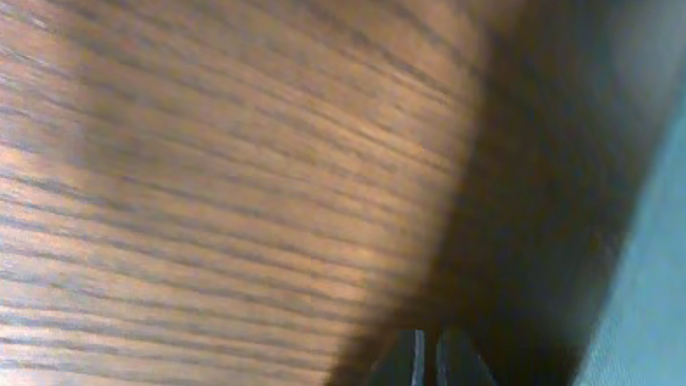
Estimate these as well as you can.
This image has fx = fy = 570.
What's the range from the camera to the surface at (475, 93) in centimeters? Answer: 18.5
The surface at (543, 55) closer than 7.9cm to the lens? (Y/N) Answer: N
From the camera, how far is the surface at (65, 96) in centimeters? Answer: 13.2
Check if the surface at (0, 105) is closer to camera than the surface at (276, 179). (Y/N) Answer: Y
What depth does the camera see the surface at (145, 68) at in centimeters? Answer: 13.7
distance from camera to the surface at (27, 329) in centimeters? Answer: 14.2
